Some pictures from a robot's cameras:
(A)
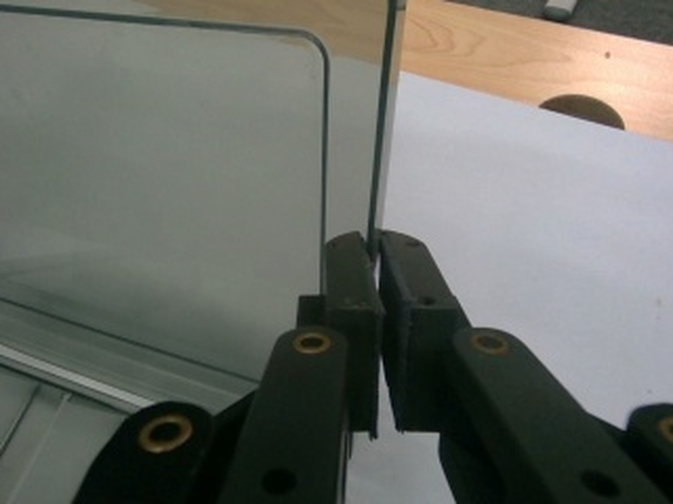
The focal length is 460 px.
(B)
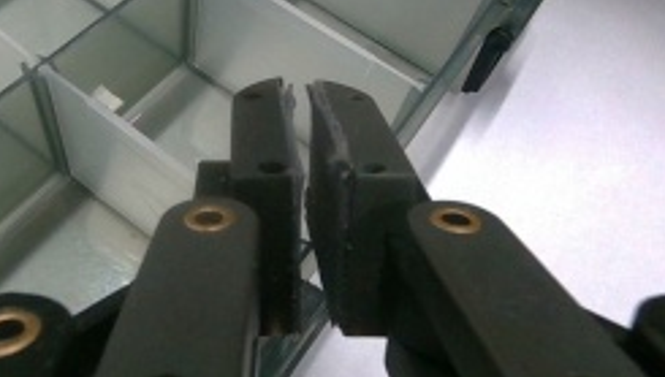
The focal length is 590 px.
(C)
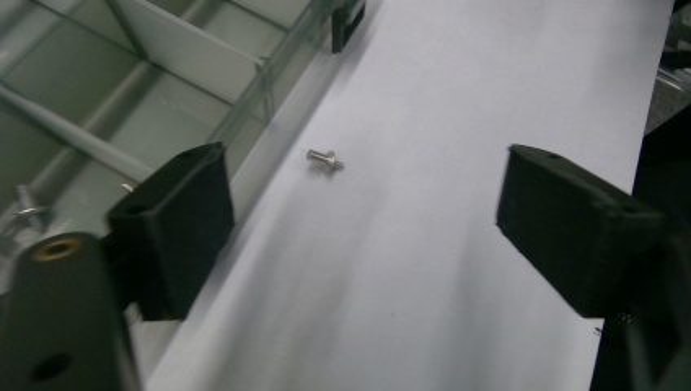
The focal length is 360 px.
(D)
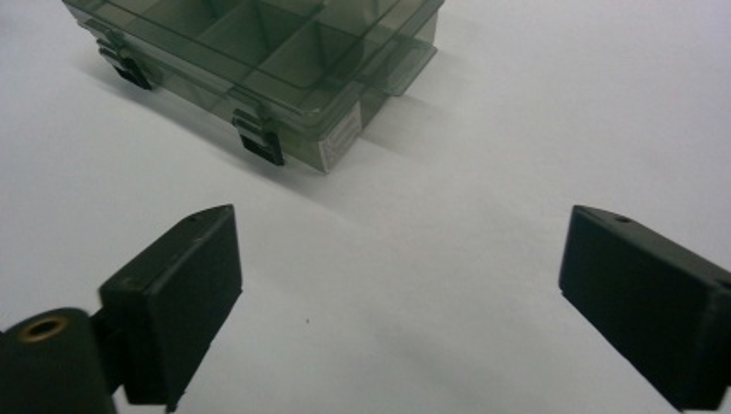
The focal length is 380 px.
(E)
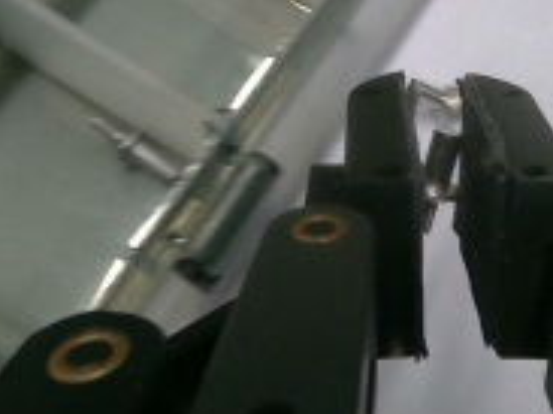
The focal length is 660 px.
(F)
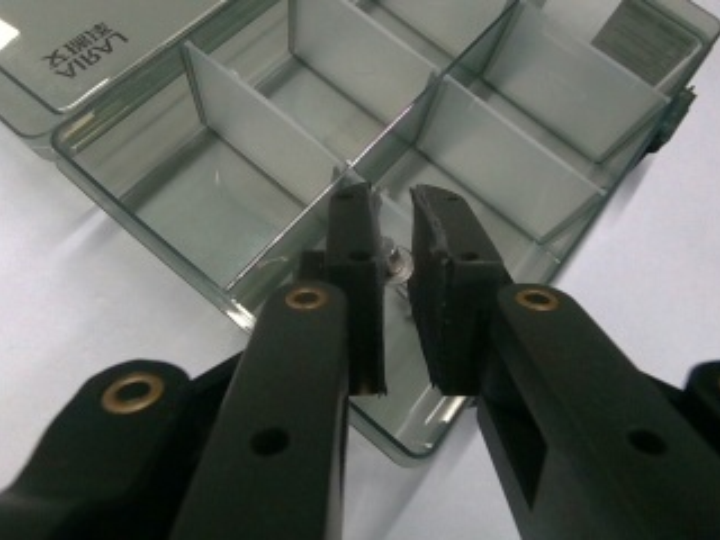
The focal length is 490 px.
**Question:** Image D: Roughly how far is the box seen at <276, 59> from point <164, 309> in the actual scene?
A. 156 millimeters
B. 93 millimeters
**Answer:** A

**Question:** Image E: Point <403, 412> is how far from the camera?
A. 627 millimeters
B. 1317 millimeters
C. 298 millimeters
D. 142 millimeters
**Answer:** D

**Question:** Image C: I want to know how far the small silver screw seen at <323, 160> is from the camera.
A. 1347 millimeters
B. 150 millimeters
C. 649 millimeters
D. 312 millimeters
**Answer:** B

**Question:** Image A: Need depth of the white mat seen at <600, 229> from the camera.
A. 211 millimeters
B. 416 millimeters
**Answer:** A

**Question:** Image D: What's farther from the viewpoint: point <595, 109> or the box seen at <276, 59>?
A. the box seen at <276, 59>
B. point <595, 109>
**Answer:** B

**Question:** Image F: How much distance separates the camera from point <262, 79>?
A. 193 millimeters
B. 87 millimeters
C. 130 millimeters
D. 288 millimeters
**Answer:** A

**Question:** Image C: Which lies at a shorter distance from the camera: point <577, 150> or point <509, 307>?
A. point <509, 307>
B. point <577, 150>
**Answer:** A

